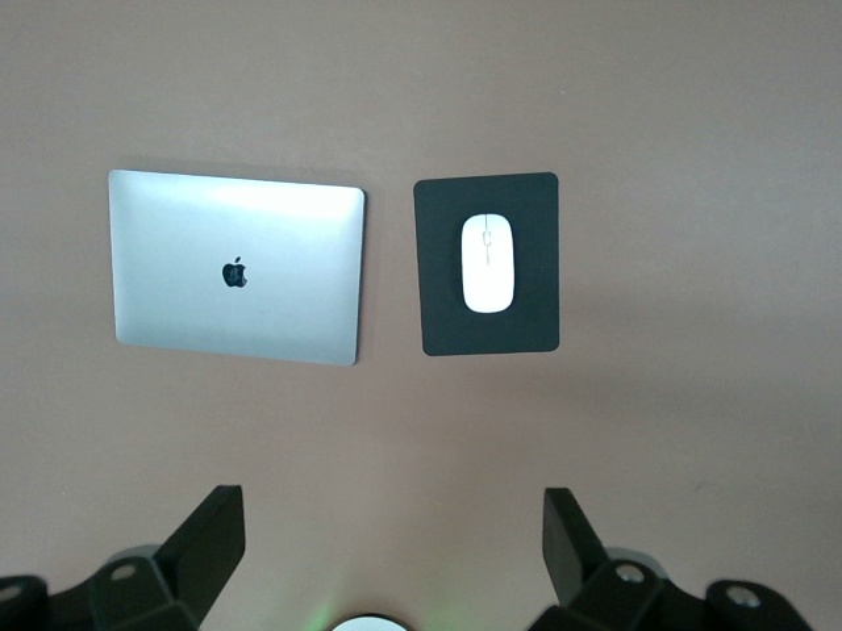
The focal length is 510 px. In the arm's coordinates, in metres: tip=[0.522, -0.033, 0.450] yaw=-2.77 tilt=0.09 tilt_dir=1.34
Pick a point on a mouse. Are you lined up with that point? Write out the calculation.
Mouse: at (488, 262)
Where the gripper would land: (436, 309)
Gap right in the picture ≈ 0.060 m
Gap up in the picture ≈ 0.058 m
Picture right, in the arm's axes = (cos(yaw), sin(yaw)) = (cos(-2.77), sin(-2.77)) = (-0.932, -0.363)
Picture up, in the arm's axes = (-sin(yaw), cos(yaw)) = (0.363, -0.932)
Move = gap right × picture right + gap up × picture up = 0.060 × (-0.932, -0.363) + 0.058 × (0.363, -0.932) = (-0.035, -0.076) m
Target = tip + move = (0.522, -0.033) + (-0.035, -0.076) = (0.487, -0.109) m
Length of the move = √((-0.035)² + (-0.076)²) = 0.084 m
Lined up (within 0.02 m)? 0.084 ≥ 0.02, so no
